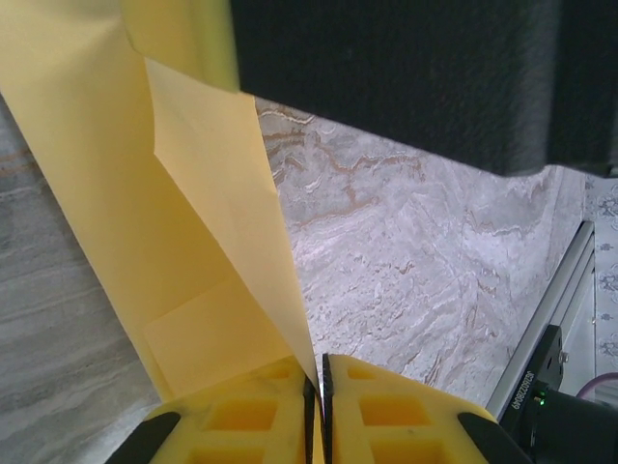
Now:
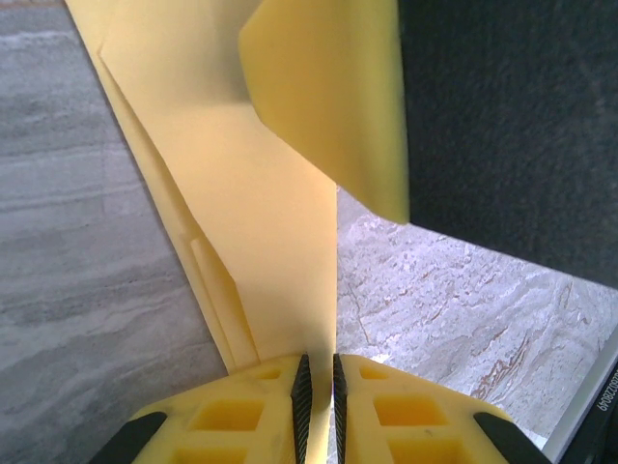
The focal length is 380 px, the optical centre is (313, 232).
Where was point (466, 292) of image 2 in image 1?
[379, 328]
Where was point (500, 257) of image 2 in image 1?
[408, 294]
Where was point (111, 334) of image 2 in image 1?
[72, 410]
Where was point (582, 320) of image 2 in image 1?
[490, 334]
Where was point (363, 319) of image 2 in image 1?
hidden
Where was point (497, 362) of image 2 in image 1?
hidden
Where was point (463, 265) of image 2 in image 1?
[373, 306]
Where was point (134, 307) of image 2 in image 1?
[91, 385]
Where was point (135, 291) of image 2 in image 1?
[91, 372]
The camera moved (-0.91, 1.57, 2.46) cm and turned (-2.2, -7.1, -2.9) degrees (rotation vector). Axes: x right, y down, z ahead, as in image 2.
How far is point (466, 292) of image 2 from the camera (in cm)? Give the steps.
Match in image 1: (379, 328)
Lens distortion: small
With the camera's turn undone = (379, 328) rotated by (2.2, 7.1, 2.9) degrees = (423, 320)
Parallax in x = 423 - 466 = -43 px
Pixels from centre = 423 - 313 = 110 px
Depth = (focal length * move right - pixels from centre * move ahead) / parallax = (380 * (-0.91) - 110 * 2.46) / (-43) = (-345.8 - 270.6) / (-43) = -616.4 / (-43) = 14.3 cm
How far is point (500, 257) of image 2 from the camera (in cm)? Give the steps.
Match in image 1: (408, 294)
Lens distortion: small
With the camera's turn undone = (408, 294) rotated by (2.2, 7.1, 2.9) degrees = (456, 287)
Parallax in x = 456 - 500 = -44 px
Pixels from centre = 456 - 313 = 143 px
Depth = (focal length * move right - pixels from centre * move ahead) / parallax = (380 * (-0.91) - 143 * 2.46) / (-44) = (-345.8 - 351.78) / (-44) = -697.58 / (-44) = 15.9 cm
